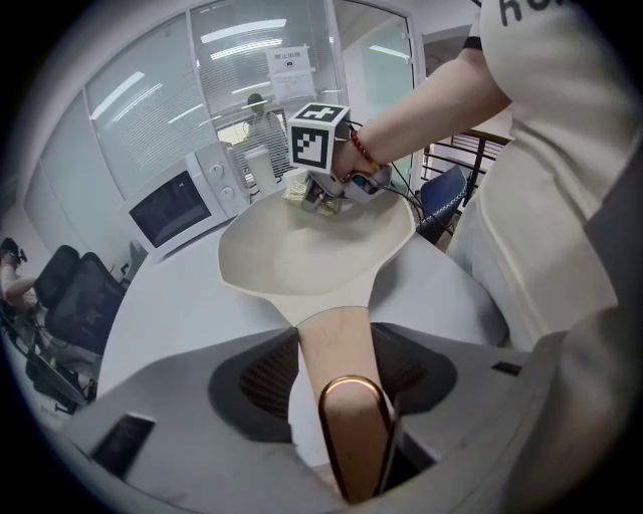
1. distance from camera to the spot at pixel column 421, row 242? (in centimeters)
25.7 centimeters.
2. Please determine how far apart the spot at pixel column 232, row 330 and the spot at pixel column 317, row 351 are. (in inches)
7.2 inches.
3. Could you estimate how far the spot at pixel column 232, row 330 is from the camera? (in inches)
7.9 inches.
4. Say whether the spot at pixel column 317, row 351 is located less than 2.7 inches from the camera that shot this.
No.
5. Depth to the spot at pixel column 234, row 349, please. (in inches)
2.6 inches.
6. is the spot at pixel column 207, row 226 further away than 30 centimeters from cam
Yes.
